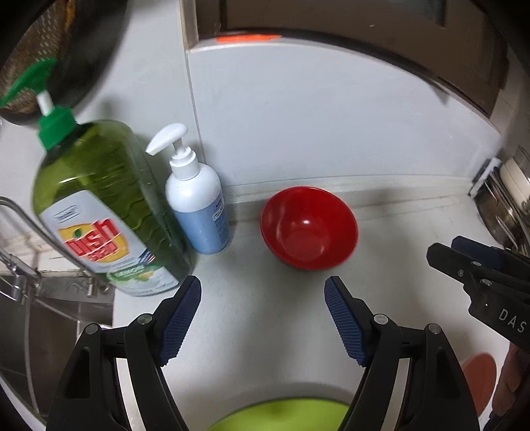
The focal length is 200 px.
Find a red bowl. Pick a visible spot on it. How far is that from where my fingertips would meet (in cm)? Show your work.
Where the fingertips would meet: pixel (262, 278), depth ≈ 13.1 cm
Red bowl: pixel (306, 225), depth ≈ 27.5 cm
Forward = object depth - fingertip depth = 27.5 - 13.1 = 14.4 cm
Right of the fingertips ≈ 6.0 cm
Down from the fingertips ≈ -3.5 cm
Total distance = √(forward² + right² + down²) = √(14.4² + 6.0² + (-3.5)²) = 16.0 cm
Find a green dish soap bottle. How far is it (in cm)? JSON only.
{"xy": [98, 199], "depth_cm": 10.0}
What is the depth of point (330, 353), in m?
0.194
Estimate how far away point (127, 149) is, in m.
0.115
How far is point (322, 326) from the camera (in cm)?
21.5
